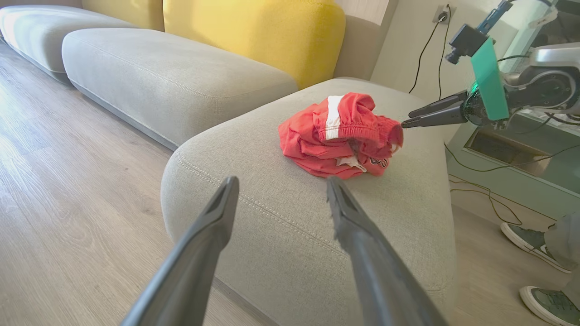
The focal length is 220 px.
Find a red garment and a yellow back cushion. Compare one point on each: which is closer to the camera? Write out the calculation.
Red garment: at (341, 119), depth ≈ 31.5 cm
Yellow back cushion: at (284, 33), depth ≈ 104.7 cm
Depths: 31.5 < 104.7
Closer: red garment
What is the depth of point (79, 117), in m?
1.066
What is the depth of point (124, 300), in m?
0.486
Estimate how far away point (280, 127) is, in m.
0.424
